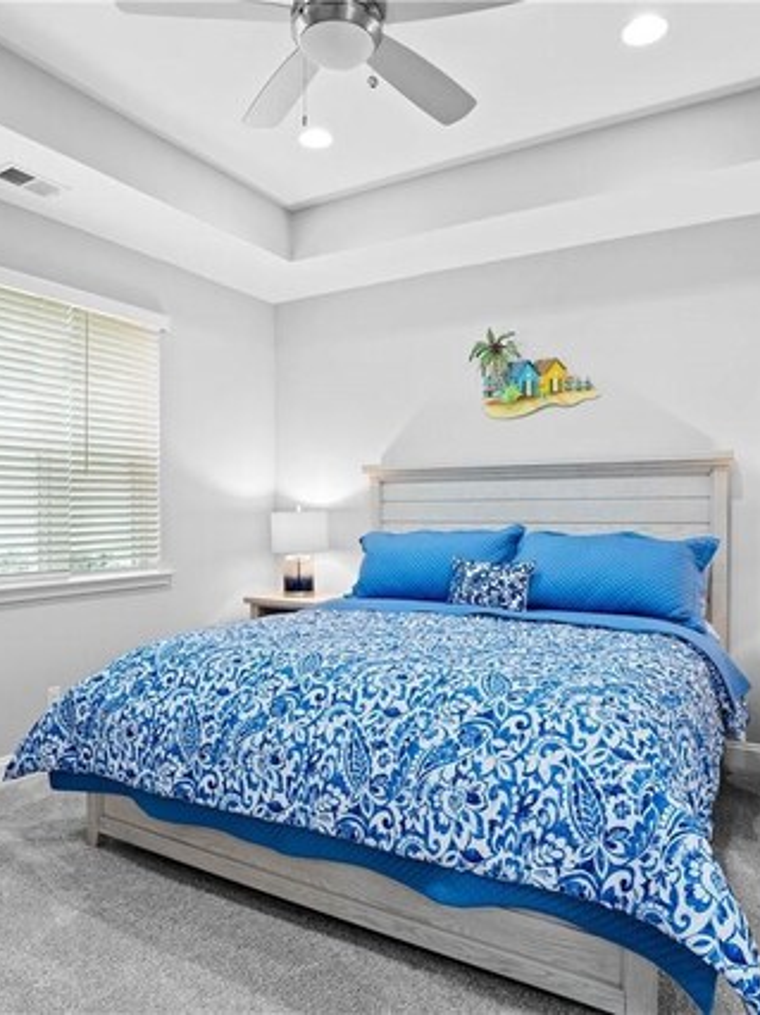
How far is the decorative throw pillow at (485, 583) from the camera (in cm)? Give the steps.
Opposite edges: (450, 580), (529, 589)
Real span ≈ 35.4 cm
Span in the image = √((529 - 450)² + (589 - 580)²) = 80 px
Focal length ≈ 750 px
Distance from the camera = focal length × real span / span in the image = 750 × 35.4 / 80 = 331.9 cm
